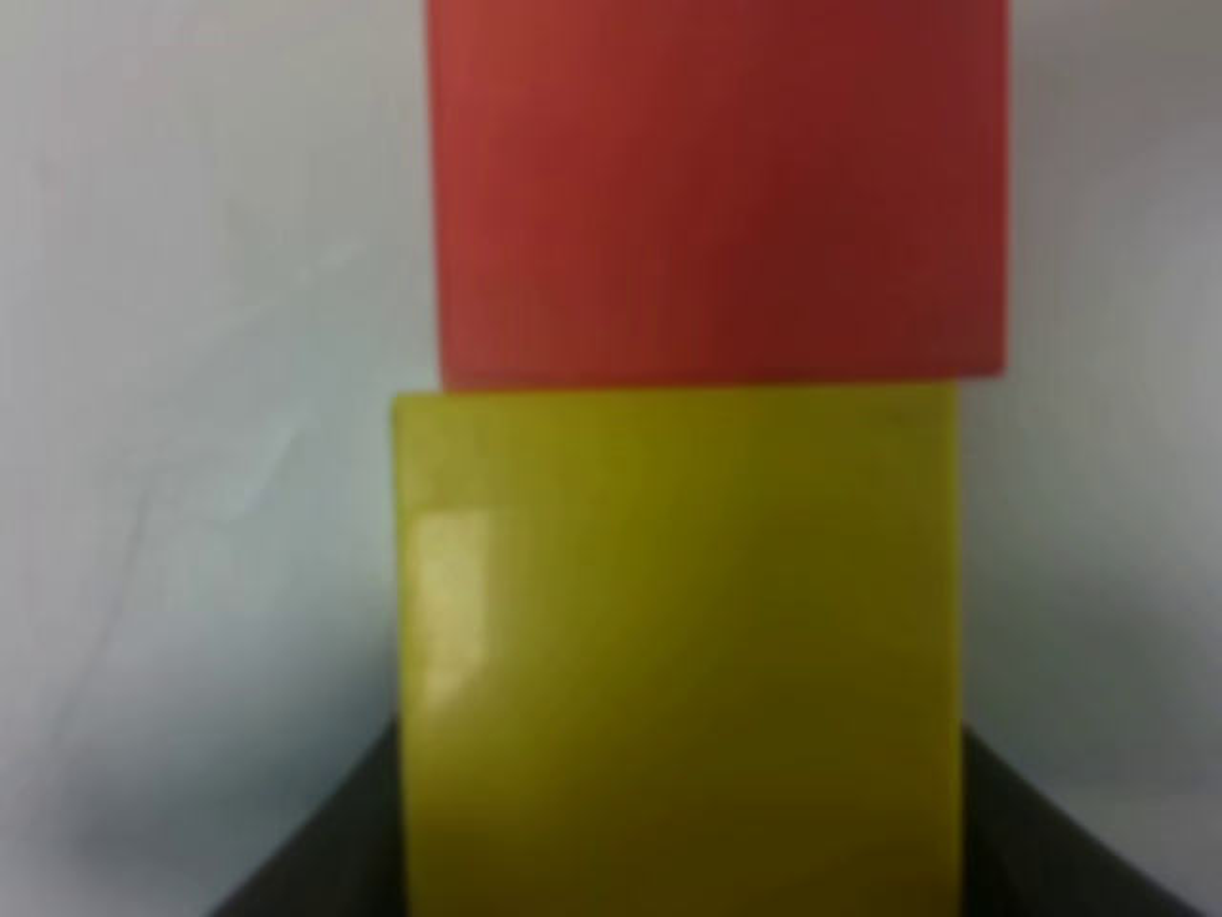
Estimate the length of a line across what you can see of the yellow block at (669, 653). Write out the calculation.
Physical size: about 4.3 cm
Edges: (404, 657), (956, 650)
Size in the image = sqrt((956 - 404)^2 + (657 - 650)^2) = 552 px
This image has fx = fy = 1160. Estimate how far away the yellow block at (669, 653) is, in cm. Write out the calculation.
Distance from the camera = focal length * physical size / size in the image = 1160 * 4.3 / 552 = 9.0 cm
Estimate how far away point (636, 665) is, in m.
0.09
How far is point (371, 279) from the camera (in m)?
0.11
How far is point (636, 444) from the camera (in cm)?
8.9
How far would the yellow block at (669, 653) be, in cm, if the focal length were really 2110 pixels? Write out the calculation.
Distance from the camera = focal length * physical size / size in the image = 2110 * 4.3 / 552 = 16.4 cm
